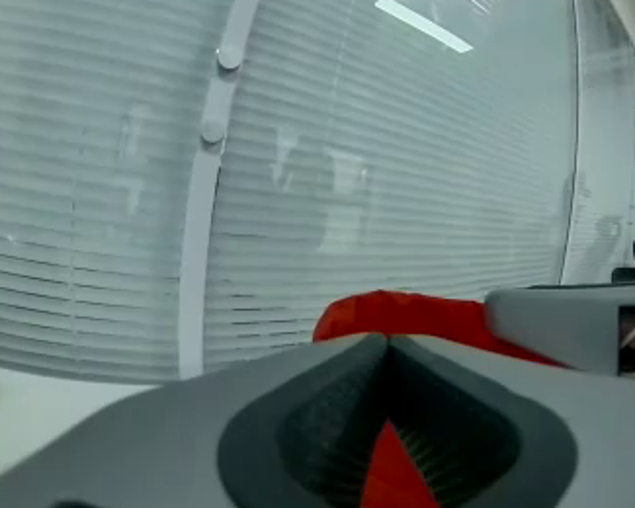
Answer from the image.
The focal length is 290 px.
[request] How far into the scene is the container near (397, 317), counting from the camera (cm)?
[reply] about 25.3 centimeters
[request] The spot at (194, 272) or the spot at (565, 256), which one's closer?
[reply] the spot at (194, 272)
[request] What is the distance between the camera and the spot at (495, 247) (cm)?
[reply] about 61.2 centimeters
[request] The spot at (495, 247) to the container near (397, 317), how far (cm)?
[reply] about 50.1 centimeters
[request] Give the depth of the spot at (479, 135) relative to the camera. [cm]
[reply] about 51.8 centimeters
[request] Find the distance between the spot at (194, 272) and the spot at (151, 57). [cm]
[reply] about 27.3 centimeters
